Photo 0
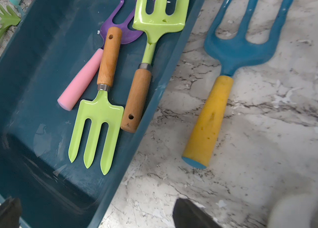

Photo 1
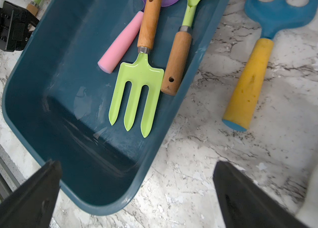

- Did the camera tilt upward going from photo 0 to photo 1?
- No
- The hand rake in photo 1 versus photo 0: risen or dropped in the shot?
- Risen
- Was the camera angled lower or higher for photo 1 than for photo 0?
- Lower
